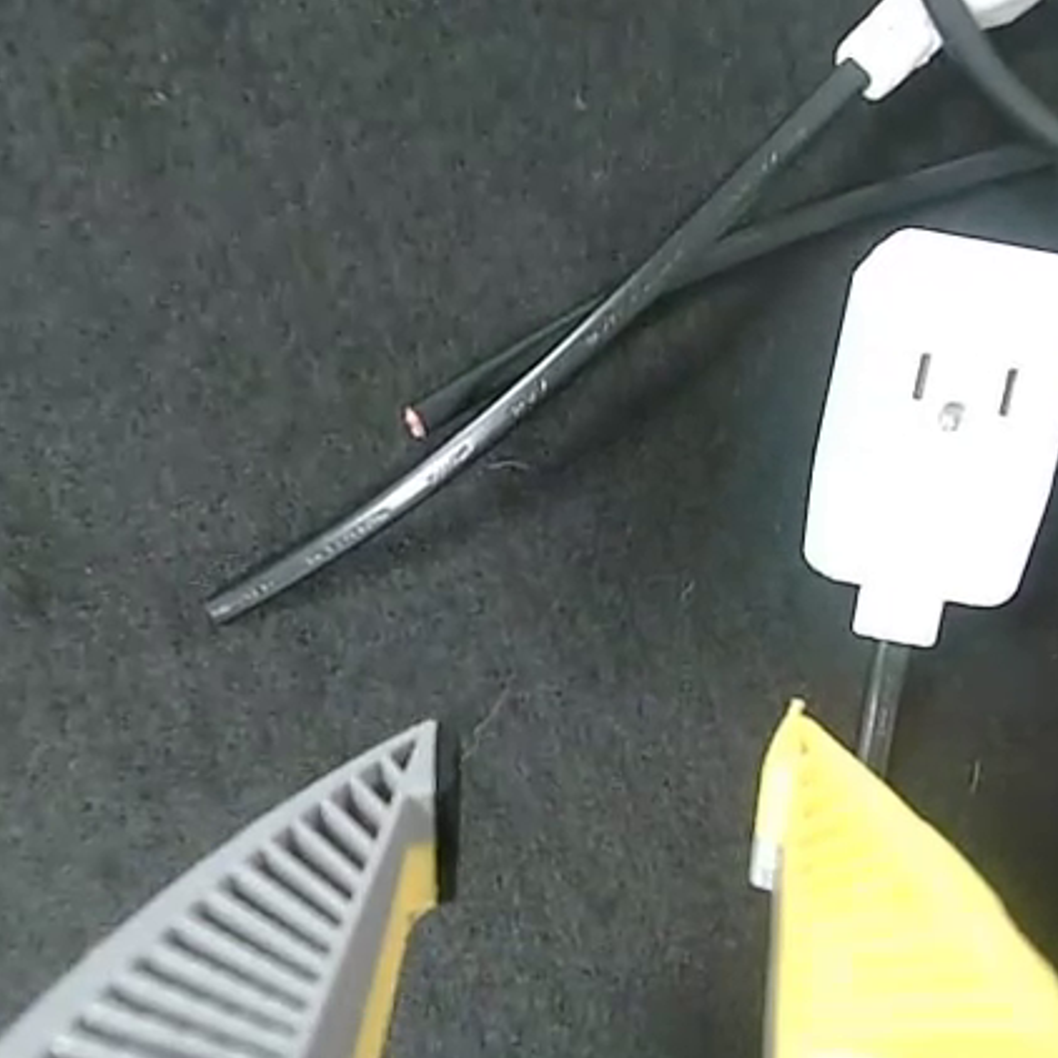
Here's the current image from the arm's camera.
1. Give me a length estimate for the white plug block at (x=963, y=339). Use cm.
Somewhere around 5.6 centimeters.
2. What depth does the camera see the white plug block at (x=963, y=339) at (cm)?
It's about 15.8 centimeters away.
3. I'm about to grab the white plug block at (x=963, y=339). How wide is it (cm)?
Something like 3.2 centimeters.
